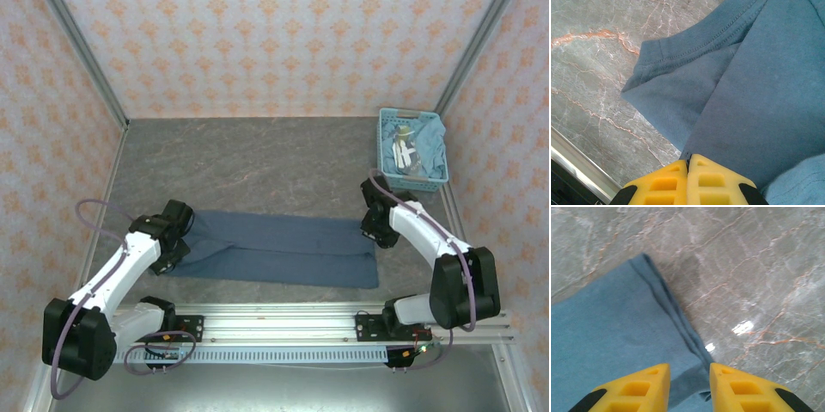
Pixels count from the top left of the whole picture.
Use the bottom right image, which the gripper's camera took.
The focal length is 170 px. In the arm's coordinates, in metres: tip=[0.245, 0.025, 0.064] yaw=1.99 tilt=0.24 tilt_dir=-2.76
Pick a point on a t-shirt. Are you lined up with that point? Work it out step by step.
T-shirt: at (606, 326)
Spot straight below the gripper: (689, 336)
Offset right in the image ≈ -0.070 m
Offset up in the image ≈ 0.009 m
Image right, in the arm's axes = (cos(yaw), sin(yaw)) = (cos(1.99), sin(1.99)) = (-0.407, 0.913)
Image up, in the arm's axes = (-sin(yaw), cos(yaw)) = (-0.913, -0.407)
Move = offset right × image right + offset up × image up = -0.070 × (-0.407, 0.913) + 0.009 × (-0.913, -0.407) = (0.020, -0.068) m
New position = tip + move = (0.245, 0.025) + (0.020, -0.068) = (0.265, -0.043) m
Distance to move = √(0.020² + (-0.068)²) = 0.071 m
Lined up (within 0.02 m)? 0.071 ≥ 0.02, so no
